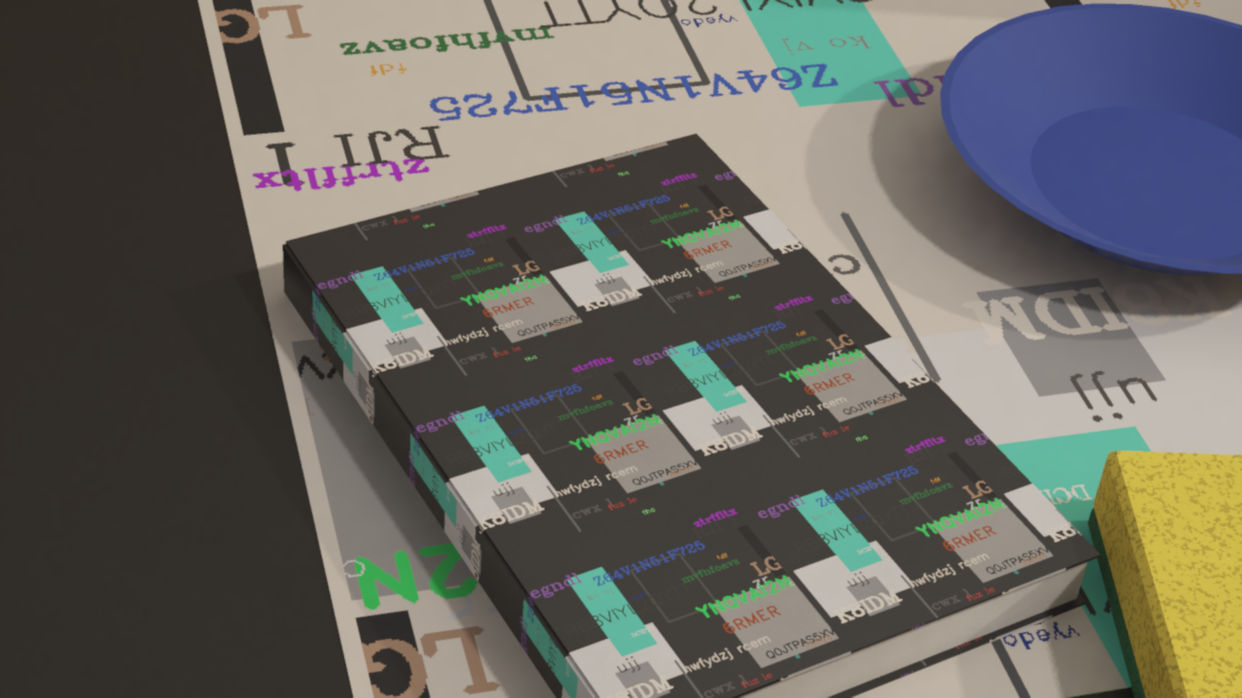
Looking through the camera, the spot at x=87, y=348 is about 0.614 m away.
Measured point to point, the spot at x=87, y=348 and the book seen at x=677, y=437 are 0.170 m apart.
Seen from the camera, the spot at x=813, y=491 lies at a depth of 0.564 m.
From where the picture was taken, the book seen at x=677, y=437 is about 0.575 m away.
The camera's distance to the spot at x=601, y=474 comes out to 0.563 m.
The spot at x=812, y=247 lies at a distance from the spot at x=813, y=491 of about 0.129 m.
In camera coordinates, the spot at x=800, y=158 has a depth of 0.709 m.
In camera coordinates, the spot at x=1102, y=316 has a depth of 0.657 m.
